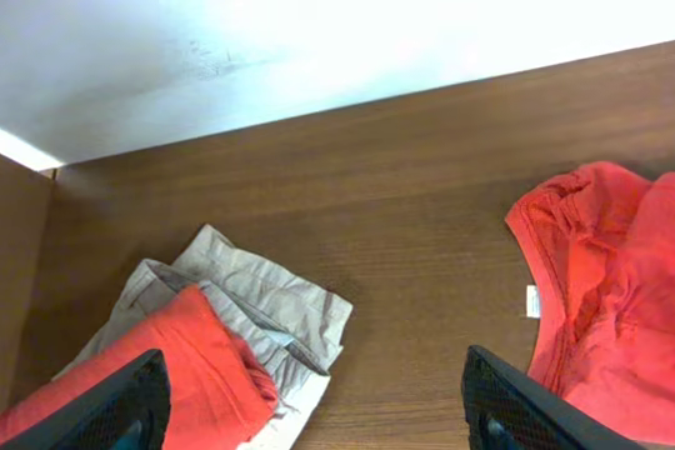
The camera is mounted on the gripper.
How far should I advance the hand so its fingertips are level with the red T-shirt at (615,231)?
Something like 28.5 centimeters.
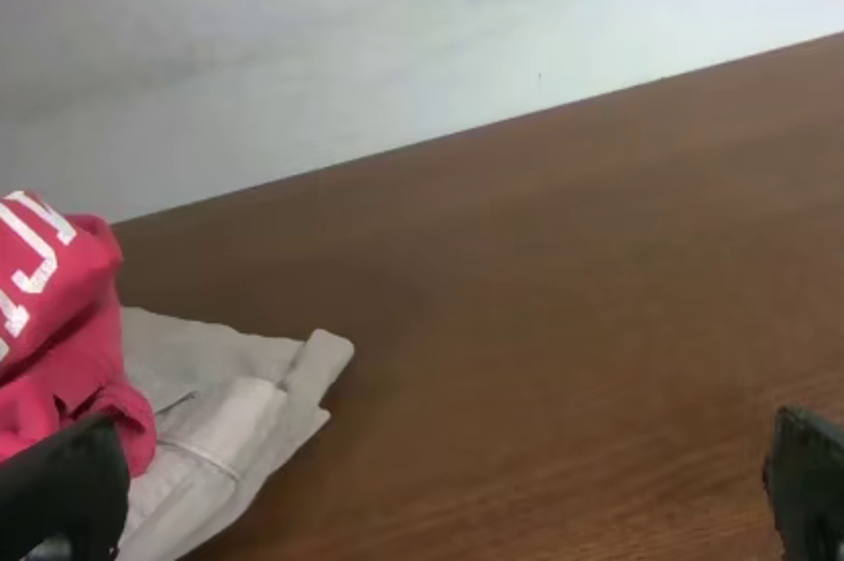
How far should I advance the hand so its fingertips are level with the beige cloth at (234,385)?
Something like 14.7 centimeters.
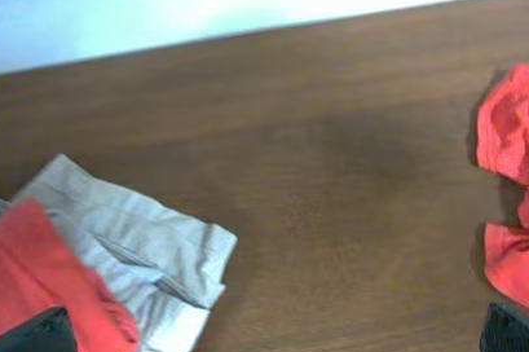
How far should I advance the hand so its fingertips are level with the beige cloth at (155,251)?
Something like 25.8 centimeters.
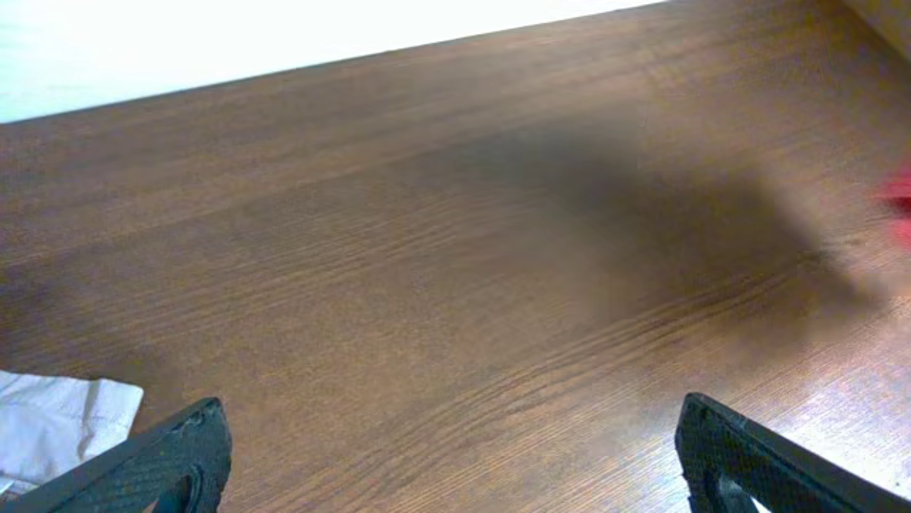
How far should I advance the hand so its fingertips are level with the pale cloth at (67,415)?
Something like 15.8 centimeters.
